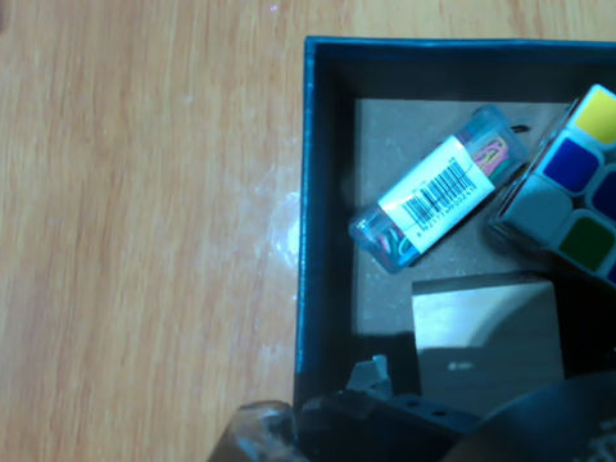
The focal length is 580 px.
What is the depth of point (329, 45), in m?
0.186
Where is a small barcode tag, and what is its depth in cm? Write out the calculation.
Position in the image: (444, 186)
Edges: (399, 227), (473, 162)
Apparent size = sqrt((473 - 399)**2 + (227 - 162)**2) = 98 px
True size ~ 3.4 cm
Distance from the camera = focal length * true size / apparent size = 580 * 3.4 / 98 = 20.1 cm
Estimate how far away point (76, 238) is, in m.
0.261
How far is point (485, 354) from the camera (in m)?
0.203
